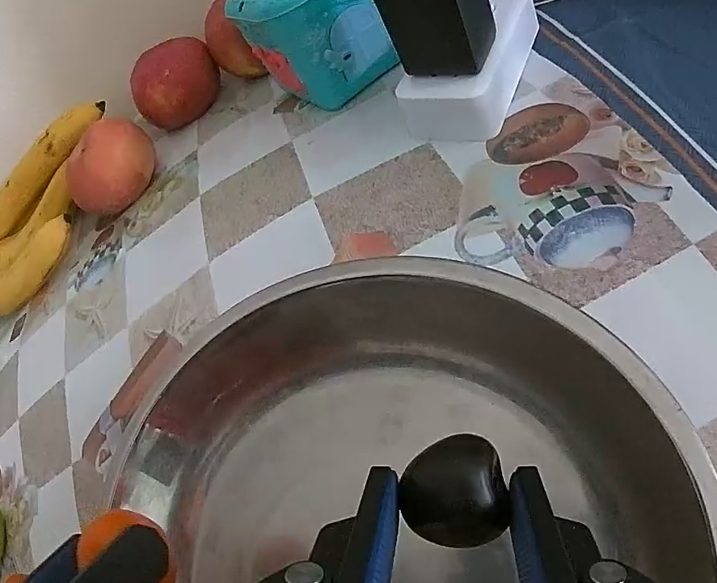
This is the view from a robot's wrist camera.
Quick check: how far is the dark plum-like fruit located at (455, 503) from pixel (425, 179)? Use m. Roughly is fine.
roughly 0.17 meters

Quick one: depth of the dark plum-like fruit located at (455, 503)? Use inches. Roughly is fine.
Estimated at 4 inches.

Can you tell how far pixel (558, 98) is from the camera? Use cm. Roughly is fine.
It's about 23 centimeters away.

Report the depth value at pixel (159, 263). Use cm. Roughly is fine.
Roughly 29 centimeters from the viewpoint.

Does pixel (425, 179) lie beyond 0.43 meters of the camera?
no

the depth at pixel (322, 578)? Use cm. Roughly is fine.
I'd say 7 centimeters.

